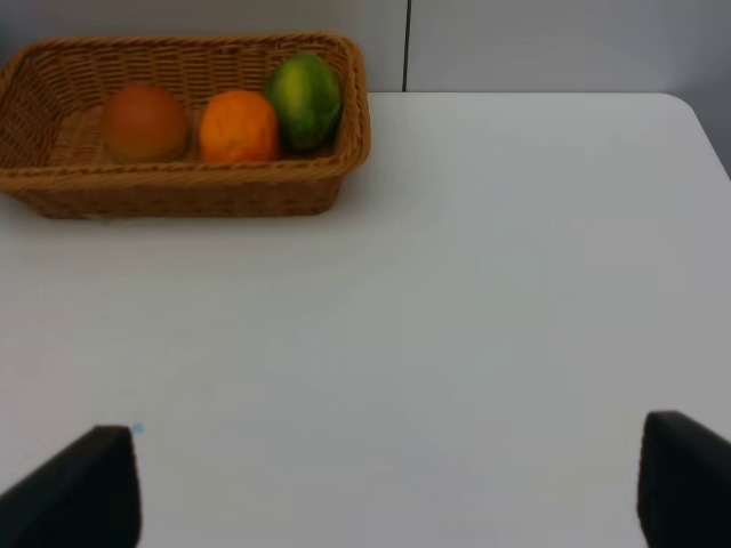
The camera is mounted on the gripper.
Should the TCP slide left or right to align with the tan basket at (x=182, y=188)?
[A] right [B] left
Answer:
[B]
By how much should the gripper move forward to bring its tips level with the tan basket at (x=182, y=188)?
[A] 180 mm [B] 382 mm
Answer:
[B]
